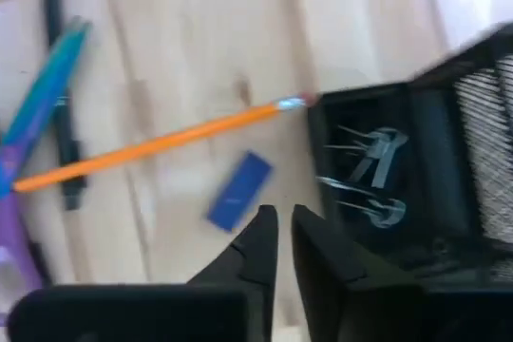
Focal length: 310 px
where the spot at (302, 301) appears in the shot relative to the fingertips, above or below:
below
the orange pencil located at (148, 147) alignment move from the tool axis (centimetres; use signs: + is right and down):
-8.2, -0.1
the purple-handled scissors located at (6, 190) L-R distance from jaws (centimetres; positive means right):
-15.9
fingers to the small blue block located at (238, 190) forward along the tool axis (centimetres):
9.3
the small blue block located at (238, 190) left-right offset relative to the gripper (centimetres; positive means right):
-2.6
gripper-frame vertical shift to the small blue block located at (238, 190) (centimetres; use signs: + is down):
2.9
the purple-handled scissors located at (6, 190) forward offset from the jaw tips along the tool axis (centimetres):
6.6
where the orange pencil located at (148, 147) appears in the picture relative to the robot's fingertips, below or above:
above
